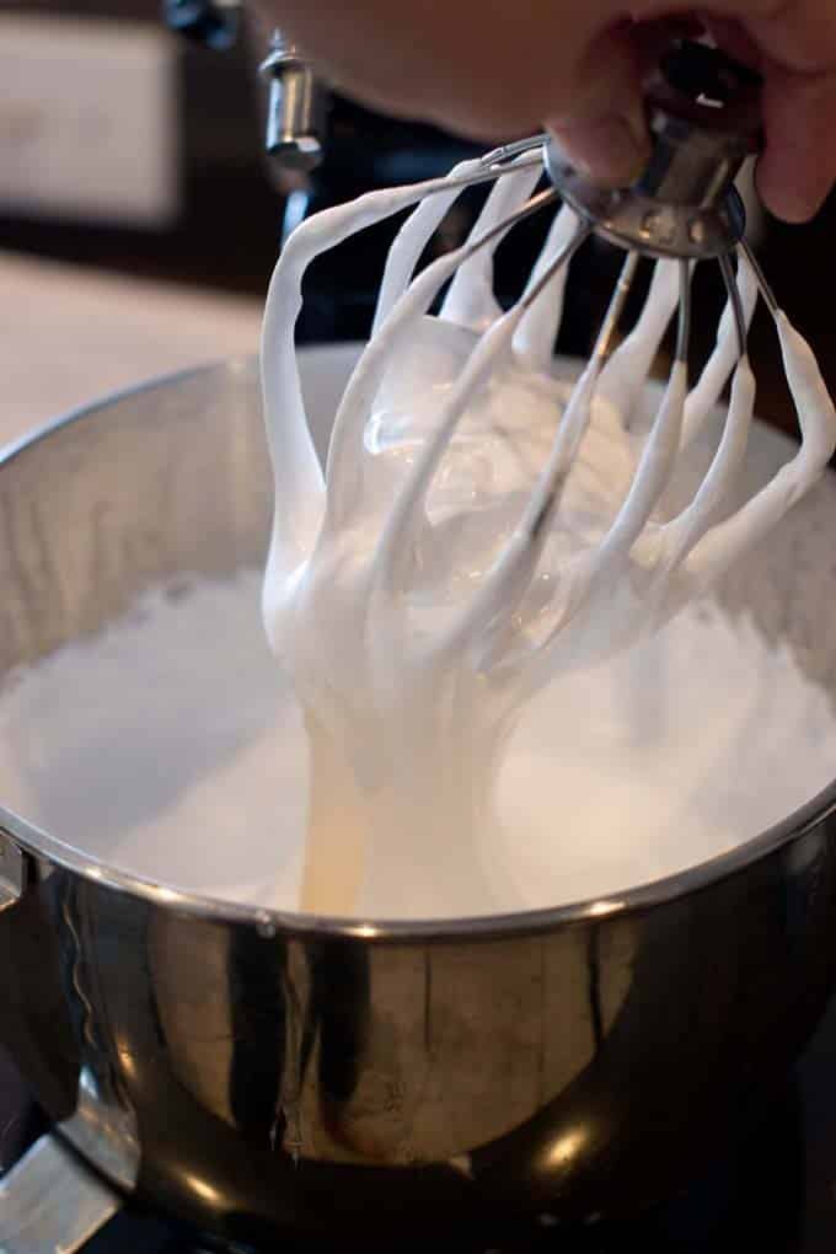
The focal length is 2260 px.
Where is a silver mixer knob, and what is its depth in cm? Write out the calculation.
Position in the image: (294, 108)
Opposite edges: (279, 32), (303, 171)
Apparent size = √((303 − 279)² + (171 − 32)²) = 141 px
Real size ≈ 4.2 cm
Distance = focal length × real size / apparent size = 2260 × 4.2 / 141 = 67.3 cm
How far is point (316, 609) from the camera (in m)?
0.614
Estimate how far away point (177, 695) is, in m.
0.810
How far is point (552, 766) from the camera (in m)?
0.779
